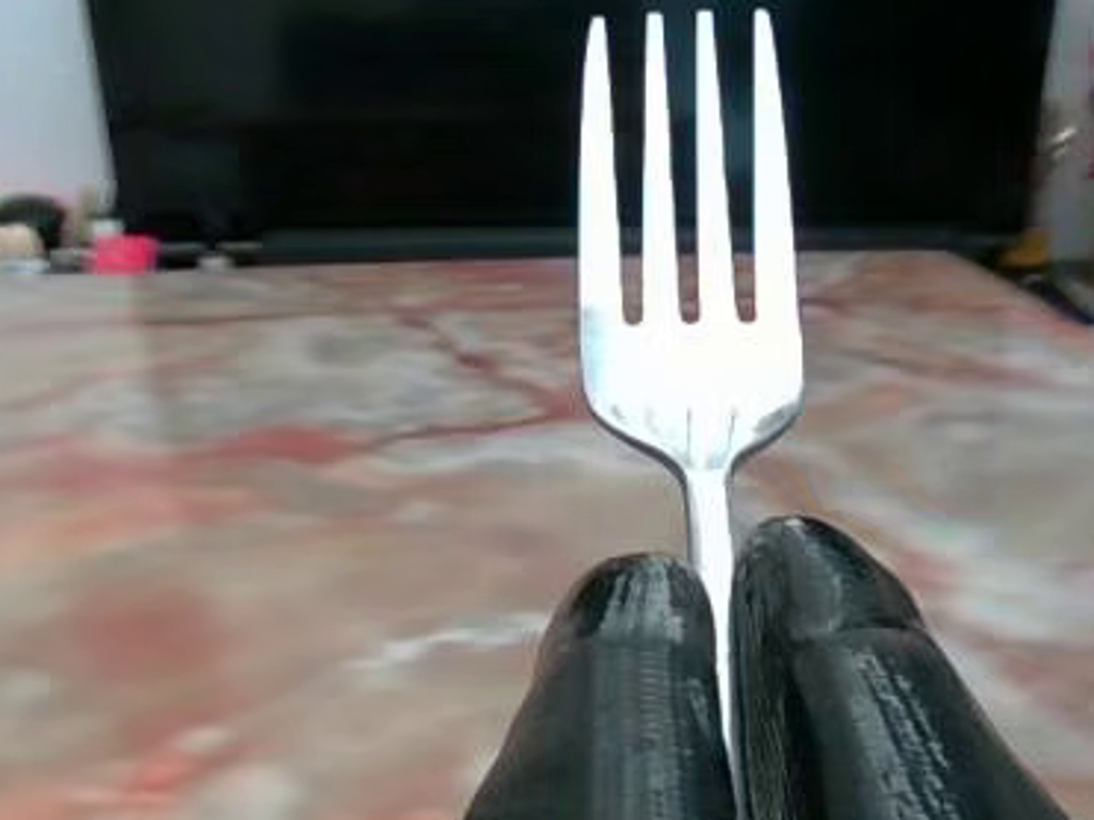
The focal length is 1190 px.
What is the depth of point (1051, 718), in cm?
31.9
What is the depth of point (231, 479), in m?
0.481
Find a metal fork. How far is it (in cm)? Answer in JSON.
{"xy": [697, 390], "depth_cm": 12.8}
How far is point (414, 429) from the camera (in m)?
0.533
